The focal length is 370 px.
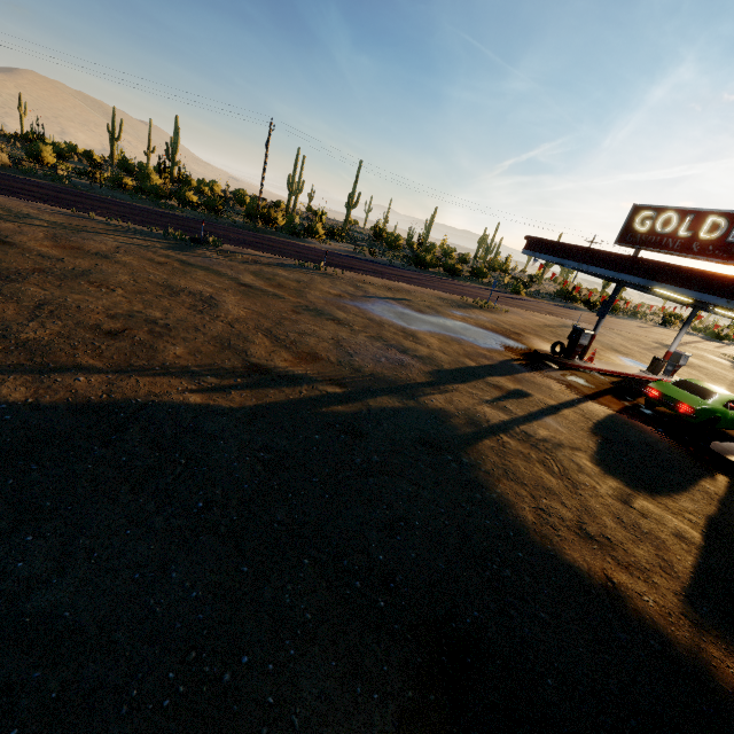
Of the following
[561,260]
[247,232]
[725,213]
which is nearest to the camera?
[725,213]

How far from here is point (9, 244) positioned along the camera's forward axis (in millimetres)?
11359

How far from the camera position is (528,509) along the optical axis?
618cm

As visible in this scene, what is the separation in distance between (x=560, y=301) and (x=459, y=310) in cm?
3129

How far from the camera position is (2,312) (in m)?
7.61

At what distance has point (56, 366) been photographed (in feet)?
21.1

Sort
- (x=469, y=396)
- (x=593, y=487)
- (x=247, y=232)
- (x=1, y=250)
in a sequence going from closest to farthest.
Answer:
(x=593, y=487) → (x=469, y=396) → (x=1, y=250) → (x=247, y=232)

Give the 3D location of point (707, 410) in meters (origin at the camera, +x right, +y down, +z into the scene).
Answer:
(11.18, 1.41, 12.07)

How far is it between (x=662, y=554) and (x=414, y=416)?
4698 millimetres

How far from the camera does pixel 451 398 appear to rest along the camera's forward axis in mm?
9508

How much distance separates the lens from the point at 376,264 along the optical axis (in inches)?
1204

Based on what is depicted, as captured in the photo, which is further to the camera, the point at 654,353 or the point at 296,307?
the point at 654,353

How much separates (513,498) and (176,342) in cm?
776

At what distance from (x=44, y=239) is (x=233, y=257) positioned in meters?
7.15

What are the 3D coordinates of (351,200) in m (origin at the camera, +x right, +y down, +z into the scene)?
(-2.29, -24.72, 54.38)

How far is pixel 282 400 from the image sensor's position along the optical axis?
735 centimetres

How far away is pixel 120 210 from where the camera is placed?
21203mm

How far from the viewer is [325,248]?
1262 inches

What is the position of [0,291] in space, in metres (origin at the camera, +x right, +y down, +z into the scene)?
(-8.36, -1.71, 8.38)

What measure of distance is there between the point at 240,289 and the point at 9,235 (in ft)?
24.3

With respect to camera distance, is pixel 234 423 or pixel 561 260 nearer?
pixel 234 423

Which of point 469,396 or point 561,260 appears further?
point 561,260

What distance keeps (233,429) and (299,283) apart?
11.9m
